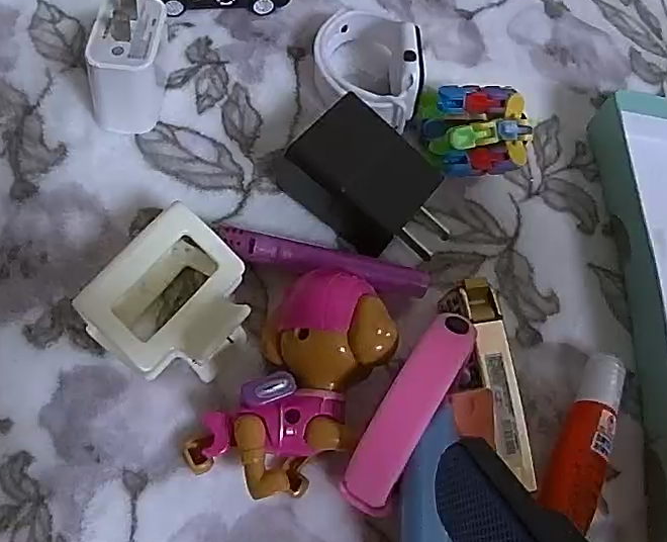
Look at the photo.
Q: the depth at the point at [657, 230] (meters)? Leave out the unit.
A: 0.279
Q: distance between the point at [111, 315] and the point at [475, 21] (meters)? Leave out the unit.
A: 0.242
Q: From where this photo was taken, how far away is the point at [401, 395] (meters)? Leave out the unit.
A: 0.178
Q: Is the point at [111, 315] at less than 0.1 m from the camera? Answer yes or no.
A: no
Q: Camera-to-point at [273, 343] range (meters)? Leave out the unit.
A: 0.208
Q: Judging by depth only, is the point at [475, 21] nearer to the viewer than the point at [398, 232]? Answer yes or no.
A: no
